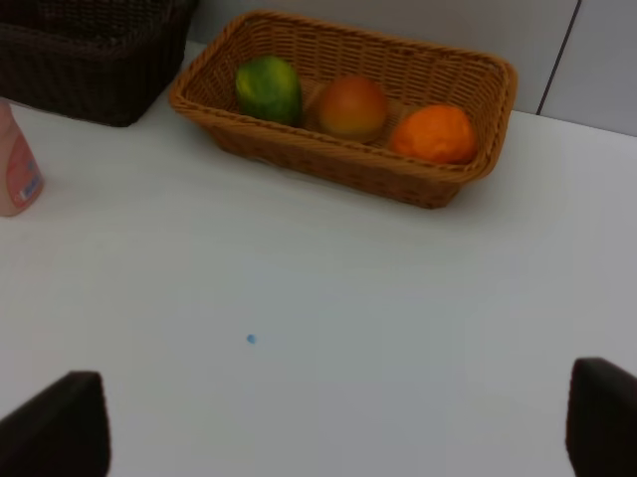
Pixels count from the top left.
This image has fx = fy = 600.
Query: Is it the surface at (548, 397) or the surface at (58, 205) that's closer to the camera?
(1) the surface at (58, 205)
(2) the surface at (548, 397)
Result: (2) the surface at (548, 397)
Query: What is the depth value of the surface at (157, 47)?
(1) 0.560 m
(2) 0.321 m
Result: (1) 0.560 m
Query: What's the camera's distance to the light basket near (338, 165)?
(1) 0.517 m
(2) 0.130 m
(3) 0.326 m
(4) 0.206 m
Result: (1) 0.517 m
